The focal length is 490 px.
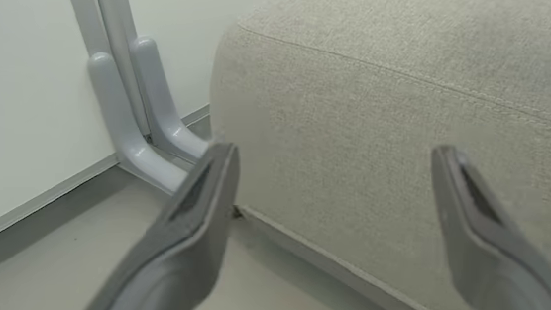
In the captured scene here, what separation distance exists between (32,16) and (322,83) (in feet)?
1.319

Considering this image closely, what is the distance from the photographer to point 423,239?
15.48 inches

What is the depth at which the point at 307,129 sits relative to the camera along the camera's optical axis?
1.436 ft

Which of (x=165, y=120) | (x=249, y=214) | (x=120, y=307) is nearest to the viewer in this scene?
(x=120, y=307)

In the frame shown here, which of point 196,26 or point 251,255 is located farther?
point 196,26

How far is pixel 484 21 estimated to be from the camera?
0.384m

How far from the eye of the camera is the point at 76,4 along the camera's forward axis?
0.645 meters

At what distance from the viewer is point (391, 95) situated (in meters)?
0.378

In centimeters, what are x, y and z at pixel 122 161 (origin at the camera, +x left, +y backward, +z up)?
(22.9, -75.5, -0.9)

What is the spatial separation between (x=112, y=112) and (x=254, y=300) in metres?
0.340

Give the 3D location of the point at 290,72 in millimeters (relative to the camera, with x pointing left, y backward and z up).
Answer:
(-15, -443, 76)

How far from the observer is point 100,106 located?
2.357 feet

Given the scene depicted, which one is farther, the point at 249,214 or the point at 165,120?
the point at 165,120

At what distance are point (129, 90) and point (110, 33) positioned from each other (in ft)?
0.292

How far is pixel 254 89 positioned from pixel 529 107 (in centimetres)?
25.4

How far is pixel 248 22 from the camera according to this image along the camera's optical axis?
0.498 meters

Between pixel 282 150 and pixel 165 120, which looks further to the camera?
pixel 165 120

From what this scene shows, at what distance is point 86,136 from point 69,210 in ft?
0.443

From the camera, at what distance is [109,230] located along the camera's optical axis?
737 mm

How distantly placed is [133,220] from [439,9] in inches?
21.22

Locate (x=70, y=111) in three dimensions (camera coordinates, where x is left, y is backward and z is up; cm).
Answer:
(27.9, -68.9, 6.1)

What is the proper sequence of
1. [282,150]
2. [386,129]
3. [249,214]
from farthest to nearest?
1. [249,214]
2. [282,150]
3. [386,129]

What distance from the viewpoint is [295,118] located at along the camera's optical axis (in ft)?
1.458
